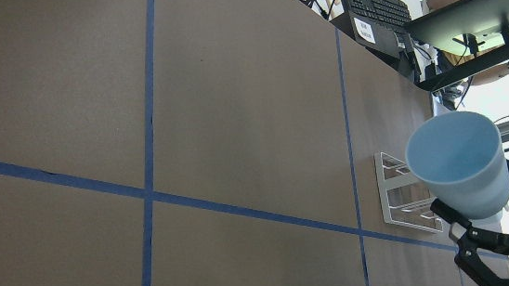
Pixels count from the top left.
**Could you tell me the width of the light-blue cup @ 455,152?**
10.5 cm

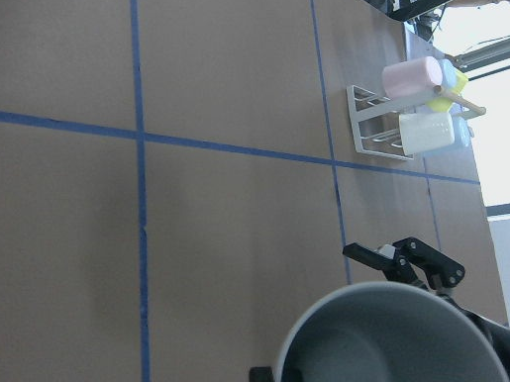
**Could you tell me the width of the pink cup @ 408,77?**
5.9 cm

